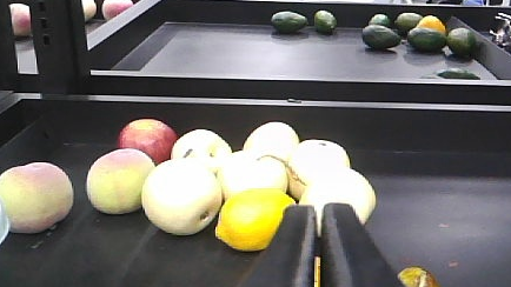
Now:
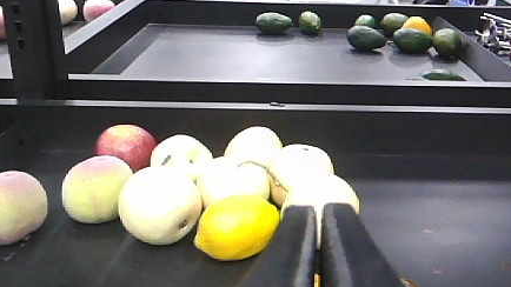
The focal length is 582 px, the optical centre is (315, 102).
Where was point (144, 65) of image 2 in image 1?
[162, 62]
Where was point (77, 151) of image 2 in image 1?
[100, 144]
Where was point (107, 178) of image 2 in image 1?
[130, 170]
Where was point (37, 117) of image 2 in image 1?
[61, 111]
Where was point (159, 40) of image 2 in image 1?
[177, 38]
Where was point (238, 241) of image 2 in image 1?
[257, 232]
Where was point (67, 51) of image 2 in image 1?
[89, 47]
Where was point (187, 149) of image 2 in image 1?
[207, 143]
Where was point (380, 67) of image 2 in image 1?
[395, 66]
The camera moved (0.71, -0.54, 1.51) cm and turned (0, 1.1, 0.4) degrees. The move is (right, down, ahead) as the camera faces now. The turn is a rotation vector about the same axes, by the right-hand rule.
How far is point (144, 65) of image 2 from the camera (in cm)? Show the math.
Match in image 1: (162, 62)
Lens distortion: small
With the camera's turn undone = (162, 62) rotated by (0, -1.1, -0.4) degrees = (150, 63)
Disparity in x = 150 − 144 = 6 px, too small to triangulate
Depth ≈ 122.9 cm
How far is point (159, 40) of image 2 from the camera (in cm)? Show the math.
Match in image 1: (177, 38)
Lens distortion: small
With the camera's turn undone = (177, 38) rotated by (0, -1.1, -0.4) degrees = (165, 39)
Disparity in x = 165 − 159 = 6 px, too small to triangulate
Depth ≈ 143.5 cm
